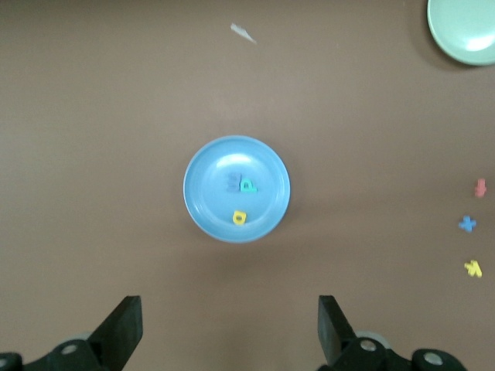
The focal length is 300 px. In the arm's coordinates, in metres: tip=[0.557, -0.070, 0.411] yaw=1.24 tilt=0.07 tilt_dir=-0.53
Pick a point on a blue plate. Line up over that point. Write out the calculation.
Blue plate: at (236, 178)
Where the gripper would land: (247, 188)
Gap right in the picture ≈ -0.021 m
Gap up in the picture ≈ 0.019 m
Picture right, in the arm's axes = (cos(yaw), sin(yaw)) = (cos(1.24), sin(1.24)) = (0.325, 0.946)
Picture up, in the arm's axes = (-sin(yaw), cos(yaw)) = (-0.946, 0.325)
Move = gap right · picture right + gap up · picture up = -0.021 · (0.325, 0.946) + 0.019 · (-0.946, 0.325) = (-0.025, -0.014) m
New position = tip + move = (0.557, -0.070) + (-0.025, -0.014) = (0.532, -0.084) m
Distance to move = √((-0.025)² + (-0.014)²) = 0.029 m
Lined up already (within 0.02 m)? 0.029 ≥ 0.02, so no
